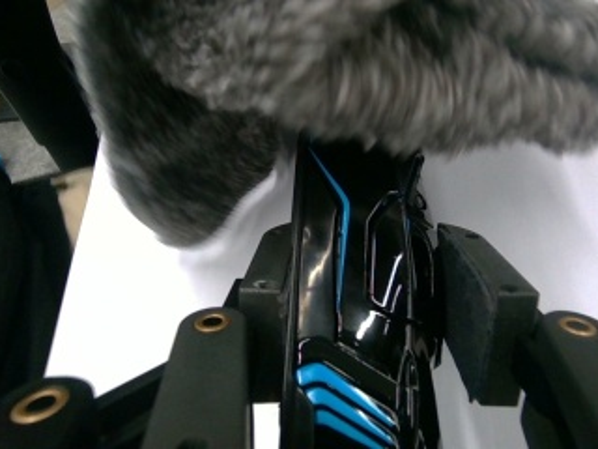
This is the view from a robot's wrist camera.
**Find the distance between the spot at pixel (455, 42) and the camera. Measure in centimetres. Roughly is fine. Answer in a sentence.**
The camera sees the spot at pixel (455, 42) at a depth of 7 cm.

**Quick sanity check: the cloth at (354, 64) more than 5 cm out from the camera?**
yes

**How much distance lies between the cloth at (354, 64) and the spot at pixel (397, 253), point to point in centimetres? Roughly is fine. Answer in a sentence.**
In the real scene, the cloth at (354, 64) and the spot at pixel (397, 253) are separated by 4 cm, point to point.

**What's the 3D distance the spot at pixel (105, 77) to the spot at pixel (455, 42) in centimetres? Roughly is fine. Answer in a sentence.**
As the crow flies, the spot at pixel (105, 77) to the spot at pixel (455, 42) is 7 cm.

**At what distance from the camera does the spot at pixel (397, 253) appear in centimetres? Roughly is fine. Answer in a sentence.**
In this image, the depth of the spot at pixel (397, 253) is roughly 8 cm.

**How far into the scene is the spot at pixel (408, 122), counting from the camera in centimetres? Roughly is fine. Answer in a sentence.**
The estimated depth of the spot at pixel (408, 122) from the camera is 8 cm.

